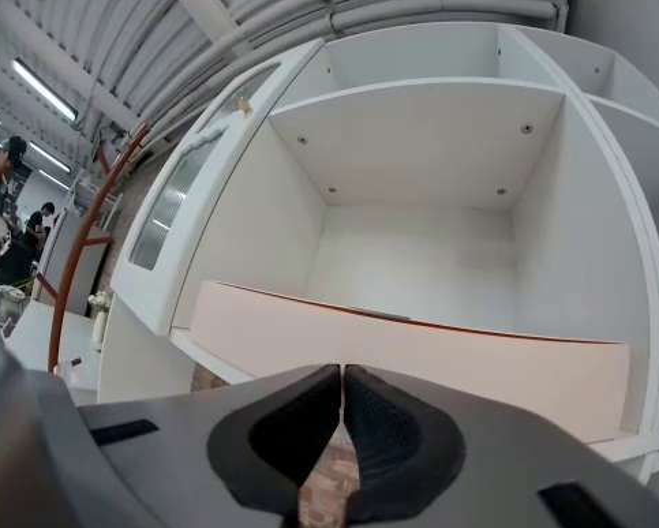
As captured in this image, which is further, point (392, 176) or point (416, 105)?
point (392, 176)

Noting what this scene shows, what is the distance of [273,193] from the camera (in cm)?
30.1

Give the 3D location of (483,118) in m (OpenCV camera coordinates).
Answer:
(0.180, -0.176, 0.177)

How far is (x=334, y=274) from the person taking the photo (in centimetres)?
40.0

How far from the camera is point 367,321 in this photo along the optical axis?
120 mm

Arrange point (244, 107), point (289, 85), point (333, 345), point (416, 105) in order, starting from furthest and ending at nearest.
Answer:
point (289, 85)
point (244, 107)
point (416, 105)
point (333, 345)

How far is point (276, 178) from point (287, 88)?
0.550 feet

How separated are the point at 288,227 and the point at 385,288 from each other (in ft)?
0.652

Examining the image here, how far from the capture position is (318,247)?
43.6cm

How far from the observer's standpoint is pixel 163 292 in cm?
18.3

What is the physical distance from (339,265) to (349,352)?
0.289m

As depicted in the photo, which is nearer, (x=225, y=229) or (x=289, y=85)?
(x=225, y=229)

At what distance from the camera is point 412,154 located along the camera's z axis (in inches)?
10.61

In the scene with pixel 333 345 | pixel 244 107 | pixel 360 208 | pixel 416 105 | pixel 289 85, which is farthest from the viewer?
pixel 360 208

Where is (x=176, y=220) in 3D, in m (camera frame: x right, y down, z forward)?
(-0.189, -0.054, 0.223)

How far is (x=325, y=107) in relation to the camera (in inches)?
9.24

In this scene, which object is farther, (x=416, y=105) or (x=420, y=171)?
(x=420, y=171)

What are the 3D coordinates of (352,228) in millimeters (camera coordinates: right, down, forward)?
(47, -73, 419)

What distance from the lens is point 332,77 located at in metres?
0.403

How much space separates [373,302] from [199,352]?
27.6cm

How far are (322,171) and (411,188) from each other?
16.2 cm

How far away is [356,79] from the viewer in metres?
0.406

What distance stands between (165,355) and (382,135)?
0.626 m
